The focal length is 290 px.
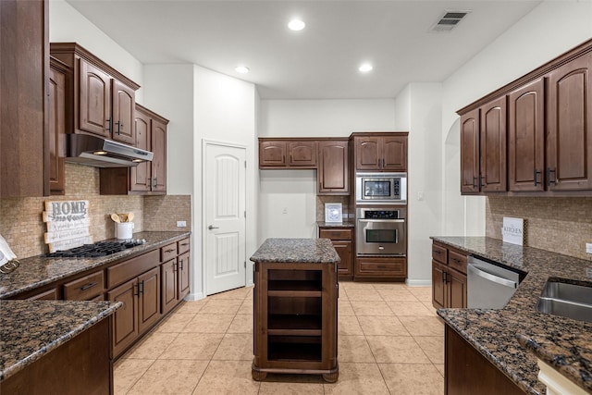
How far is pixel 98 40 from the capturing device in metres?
3.08

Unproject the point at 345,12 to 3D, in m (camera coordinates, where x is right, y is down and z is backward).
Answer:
(0.48, -1.78, -2.77)

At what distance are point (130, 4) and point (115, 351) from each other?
120 inches

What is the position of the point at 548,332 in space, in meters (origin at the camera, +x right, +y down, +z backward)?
(0.78, 0.42, -0.89)

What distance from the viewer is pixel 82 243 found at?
275 cm

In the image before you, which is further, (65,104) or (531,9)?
(531,9)

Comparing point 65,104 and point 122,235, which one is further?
point 122,235

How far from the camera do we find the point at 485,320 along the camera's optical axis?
113 centimetres

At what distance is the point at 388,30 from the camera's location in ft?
10.1

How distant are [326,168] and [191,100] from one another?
233cm

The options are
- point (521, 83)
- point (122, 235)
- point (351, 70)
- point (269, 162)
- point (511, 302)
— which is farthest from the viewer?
point (269, 162)

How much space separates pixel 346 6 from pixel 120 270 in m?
3.08

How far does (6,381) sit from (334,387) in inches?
74.5

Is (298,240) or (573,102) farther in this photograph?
(298,240)

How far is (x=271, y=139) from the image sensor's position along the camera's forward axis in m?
4.91

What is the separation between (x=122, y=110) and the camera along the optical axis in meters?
2.84

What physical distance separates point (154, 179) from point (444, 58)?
396 centimetres

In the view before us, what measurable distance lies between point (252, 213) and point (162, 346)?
2.17m

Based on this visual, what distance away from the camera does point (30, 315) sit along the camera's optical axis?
45.1 inches

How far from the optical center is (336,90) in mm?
4781

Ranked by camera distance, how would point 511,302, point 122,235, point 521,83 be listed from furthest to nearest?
point 122,235 → point 521,83 → point 511,302

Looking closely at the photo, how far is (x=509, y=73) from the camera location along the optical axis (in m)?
3.03

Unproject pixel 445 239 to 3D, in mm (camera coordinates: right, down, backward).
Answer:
(1639, 457, -3154)
